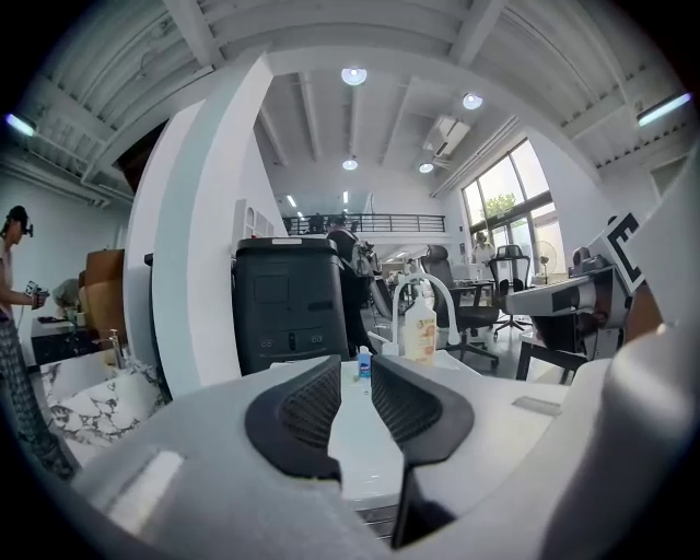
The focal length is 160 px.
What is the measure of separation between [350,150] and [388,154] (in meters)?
1.44

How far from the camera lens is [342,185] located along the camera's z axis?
582.4 centimetres

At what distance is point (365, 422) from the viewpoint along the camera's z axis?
0.34 metres

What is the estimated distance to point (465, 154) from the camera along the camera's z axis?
3.83 m

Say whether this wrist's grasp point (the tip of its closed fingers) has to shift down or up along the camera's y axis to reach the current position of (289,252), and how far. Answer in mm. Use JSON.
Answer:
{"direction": "up", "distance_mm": 158}

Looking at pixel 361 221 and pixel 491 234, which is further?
pixel 361 221

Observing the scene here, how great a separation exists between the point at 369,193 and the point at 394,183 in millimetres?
1089

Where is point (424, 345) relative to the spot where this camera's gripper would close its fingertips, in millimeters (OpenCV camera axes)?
(234, 186, 396)

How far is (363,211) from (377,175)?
1535 millimetres

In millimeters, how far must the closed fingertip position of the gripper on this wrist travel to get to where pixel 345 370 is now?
526

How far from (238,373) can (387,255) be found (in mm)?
6244

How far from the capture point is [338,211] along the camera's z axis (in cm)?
621.7

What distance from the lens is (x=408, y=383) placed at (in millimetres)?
67

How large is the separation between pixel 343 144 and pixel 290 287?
6.37 m

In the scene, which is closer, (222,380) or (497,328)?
(222,380)

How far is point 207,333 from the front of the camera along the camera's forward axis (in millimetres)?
436

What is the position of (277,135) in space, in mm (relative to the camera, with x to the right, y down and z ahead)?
(-2492, -4594, 4182)

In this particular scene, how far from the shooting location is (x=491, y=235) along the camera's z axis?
4372 mm

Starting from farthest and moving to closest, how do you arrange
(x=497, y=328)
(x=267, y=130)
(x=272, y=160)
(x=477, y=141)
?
(x=272, y=160) → (x=267, y=130) → (x=477, y=141) → (x=497, y=328)

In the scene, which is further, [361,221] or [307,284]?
[361,221]

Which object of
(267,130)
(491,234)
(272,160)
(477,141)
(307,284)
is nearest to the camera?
(307,284)

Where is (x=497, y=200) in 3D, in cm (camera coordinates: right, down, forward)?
(439.0, -225.2, 383.0)

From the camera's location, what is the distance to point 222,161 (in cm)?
48.2

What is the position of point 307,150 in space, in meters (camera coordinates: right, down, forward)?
(-1.670, -4.596, 5.152)

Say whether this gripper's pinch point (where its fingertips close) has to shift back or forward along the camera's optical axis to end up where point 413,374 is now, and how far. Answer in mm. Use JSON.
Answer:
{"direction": "back", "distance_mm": 39}

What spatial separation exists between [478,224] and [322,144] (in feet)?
20.43

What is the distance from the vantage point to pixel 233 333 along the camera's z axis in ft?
1.94
